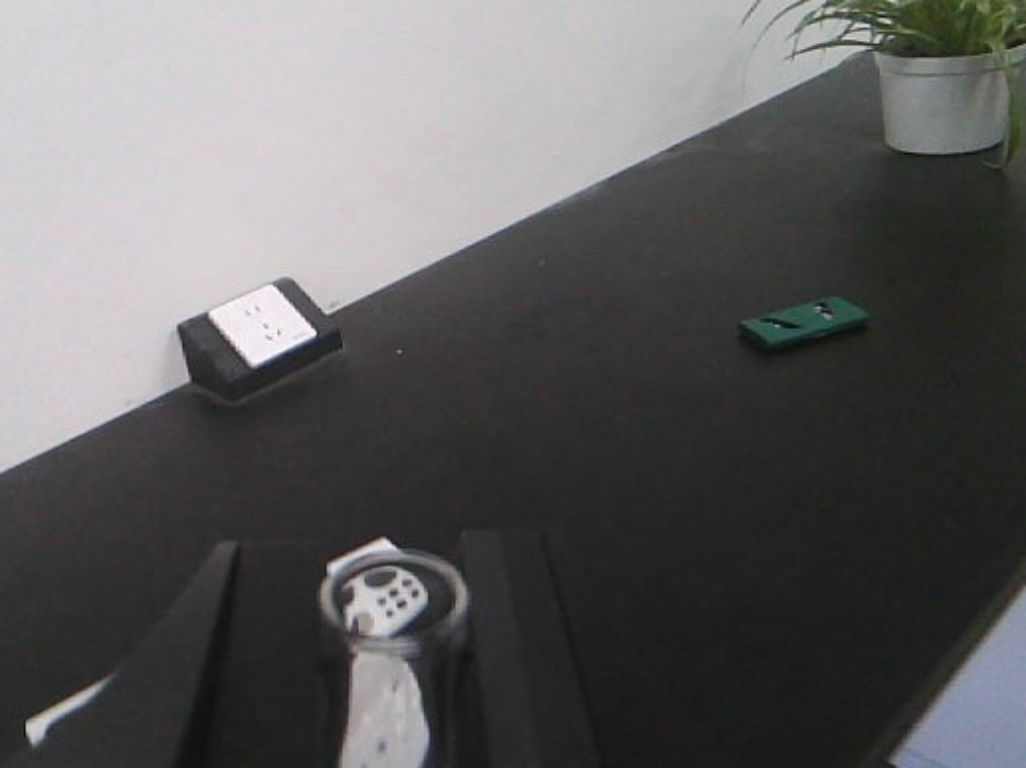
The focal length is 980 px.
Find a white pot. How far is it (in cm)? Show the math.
Location: (943, 101)
Edge pixels: (940, 58), (940, 153)
Apparent size = 153 − 58 = 95 px
Physical size ≈ 12.3 cm
Distance = focal length × physical size ÷ apparent size = 980 × 12.3 ÷ 95 = 126.9 cm
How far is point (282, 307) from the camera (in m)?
1.054
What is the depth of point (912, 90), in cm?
124.7
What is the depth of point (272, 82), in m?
1.024
